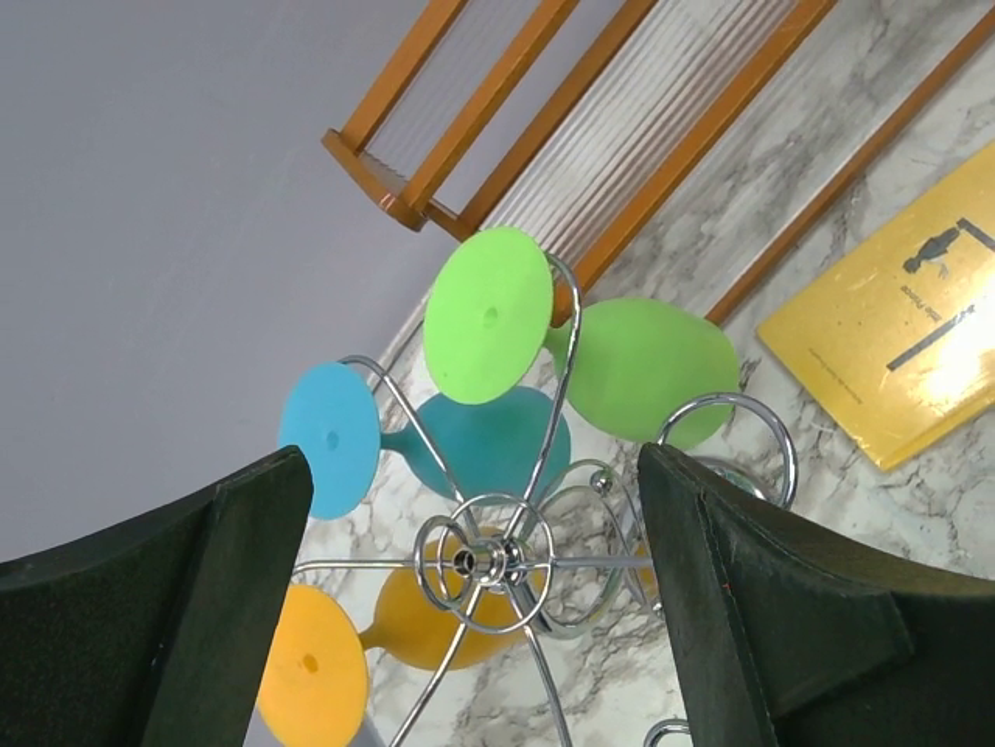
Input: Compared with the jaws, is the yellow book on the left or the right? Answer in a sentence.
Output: It's right for the yellow book.
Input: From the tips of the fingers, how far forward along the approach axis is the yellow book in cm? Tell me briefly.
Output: 23.2cm from the fingertips.
